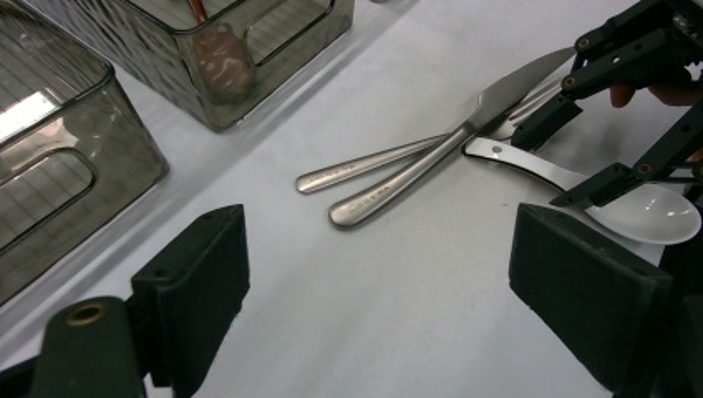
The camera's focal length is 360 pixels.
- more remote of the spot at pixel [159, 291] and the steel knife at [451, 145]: the steel knife at [451, 145]
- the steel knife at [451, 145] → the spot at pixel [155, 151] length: 18 centimeters
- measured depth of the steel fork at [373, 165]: 23 centimeters
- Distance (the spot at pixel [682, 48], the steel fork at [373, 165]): 17 centimeters
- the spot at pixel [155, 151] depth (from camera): 20 centimeters
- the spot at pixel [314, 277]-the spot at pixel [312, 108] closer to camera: the spot at pixel [314, 277]
